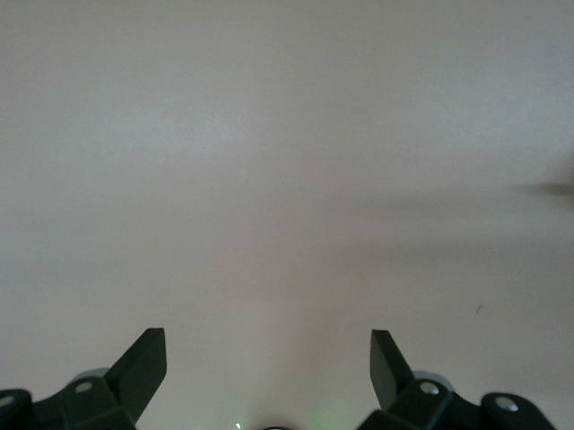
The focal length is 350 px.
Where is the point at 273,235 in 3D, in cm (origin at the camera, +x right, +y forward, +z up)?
(-3.0, 62.3, -2.9)

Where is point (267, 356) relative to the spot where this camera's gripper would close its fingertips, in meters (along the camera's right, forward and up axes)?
(-0.032, 0.500, -0.201)

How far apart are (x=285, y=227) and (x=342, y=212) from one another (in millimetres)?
103

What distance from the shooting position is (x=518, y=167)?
589 millimetres

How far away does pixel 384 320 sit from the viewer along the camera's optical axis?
0.643 meters

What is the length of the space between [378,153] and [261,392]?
50.5 cm

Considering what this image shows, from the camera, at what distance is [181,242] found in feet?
2.068

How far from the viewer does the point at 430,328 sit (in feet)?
2.110

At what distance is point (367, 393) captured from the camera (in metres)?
0.670

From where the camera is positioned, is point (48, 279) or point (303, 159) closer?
point (303, 159)

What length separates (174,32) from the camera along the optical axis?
568mm

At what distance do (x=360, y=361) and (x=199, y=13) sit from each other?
0.676 metres

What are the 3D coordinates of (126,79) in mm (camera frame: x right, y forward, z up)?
(-275, 583, 236)

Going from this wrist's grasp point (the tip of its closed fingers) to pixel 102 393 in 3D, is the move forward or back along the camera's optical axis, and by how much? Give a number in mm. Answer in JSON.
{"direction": "back", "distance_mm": 56}

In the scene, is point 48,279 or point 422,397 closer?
point 422,397

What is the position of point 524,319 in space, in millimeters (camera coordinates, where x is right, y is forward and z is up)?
(432, 634, -185)

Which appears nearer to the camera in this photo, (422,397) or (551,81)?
(422,397)

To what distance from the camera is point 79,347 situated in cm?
67.3

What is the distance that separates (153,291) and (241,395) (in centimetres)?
26.7

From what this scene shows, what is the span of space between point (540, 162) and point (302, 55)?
44.1cm

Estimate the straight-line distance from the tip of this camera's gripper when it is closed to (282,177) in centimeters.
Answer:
46.0

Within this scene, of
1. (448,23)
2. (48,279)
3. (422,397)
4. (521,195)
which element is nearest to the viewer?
(422,397)

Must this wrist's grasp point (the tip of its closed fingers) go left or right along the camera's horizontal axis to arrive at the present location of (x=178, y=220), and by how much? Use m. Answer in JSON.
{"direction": "left", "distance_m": 0.189}

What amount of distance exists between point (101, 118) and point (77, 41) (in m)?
0.128

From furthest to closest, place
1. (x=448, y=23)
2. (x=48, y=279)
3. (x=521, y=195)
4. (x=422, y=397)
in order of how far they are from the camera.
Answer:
(x=48, y=279) > (x=521, y=195) > (x=448, y=23) > (x=422, y=397)

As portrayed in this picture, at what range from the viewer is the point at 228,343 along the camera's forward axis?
2.172ft

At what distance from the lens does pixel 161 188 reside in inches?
24.18
